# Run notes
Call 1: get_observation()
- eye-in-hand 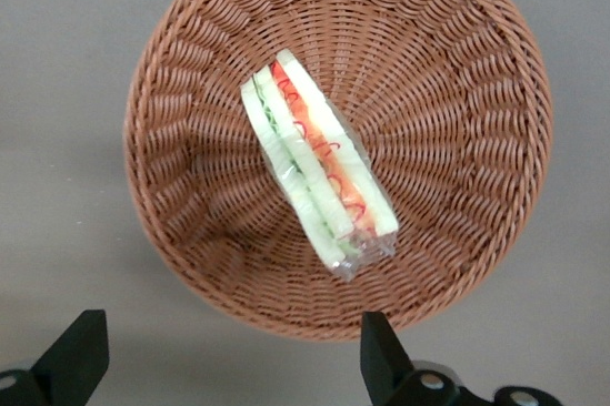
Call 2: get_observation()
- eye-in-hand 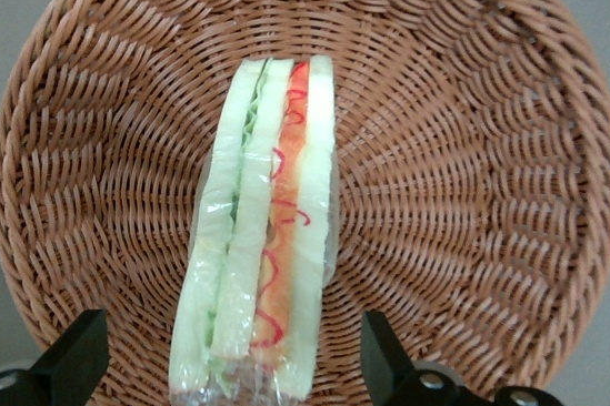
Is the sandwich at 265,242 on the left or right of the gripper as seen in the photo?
right
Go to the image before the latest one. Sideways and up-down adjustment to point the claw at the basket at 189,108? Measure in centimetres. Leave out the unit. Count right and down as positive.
(-4.8, -7.8)
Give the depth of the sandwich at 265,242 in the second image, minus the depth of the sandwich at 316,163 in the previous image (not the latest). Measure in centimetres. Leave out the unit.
-10.3
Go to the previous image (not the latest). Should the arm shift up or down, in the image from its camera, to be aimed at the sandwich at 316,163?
up
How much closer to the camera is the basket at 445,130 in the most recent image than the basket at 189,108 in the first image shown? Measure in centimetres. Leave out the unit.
10.5
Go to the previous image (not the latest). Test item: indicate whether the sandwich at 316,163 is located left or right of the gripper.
right
